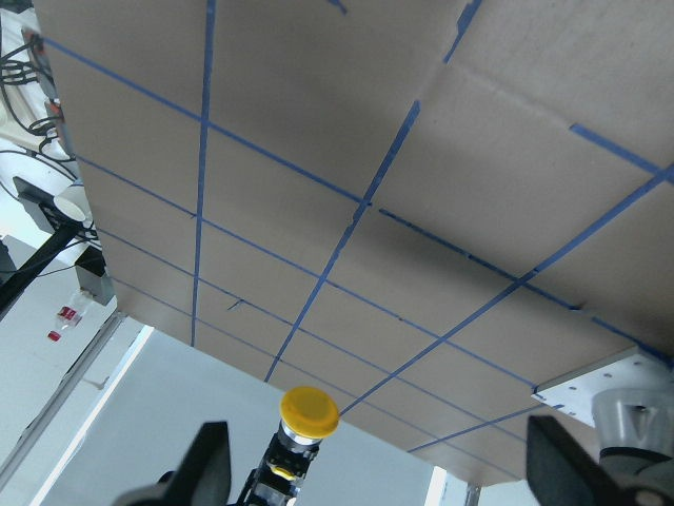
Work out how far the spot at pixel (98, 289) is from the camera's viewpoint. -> Approximately 1370mm.
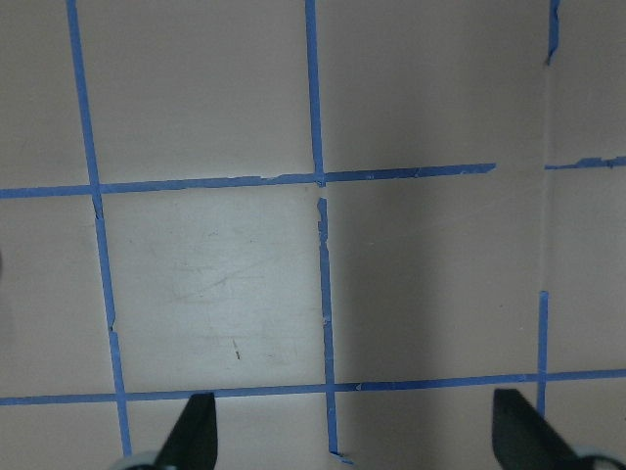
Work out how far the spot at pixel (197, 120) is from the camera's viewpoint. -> Approximately 473mm.
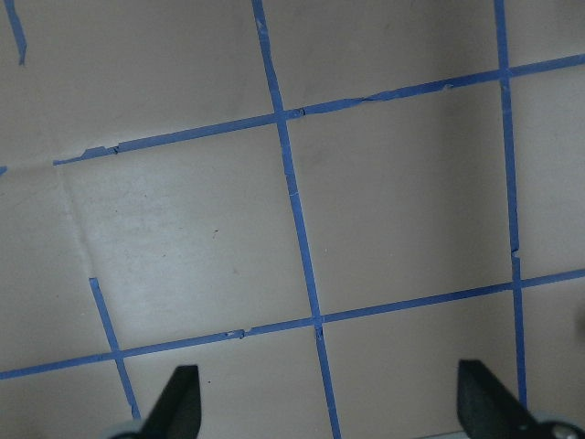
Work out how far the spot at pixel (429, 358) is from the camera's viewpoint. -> Approximately 522mm.
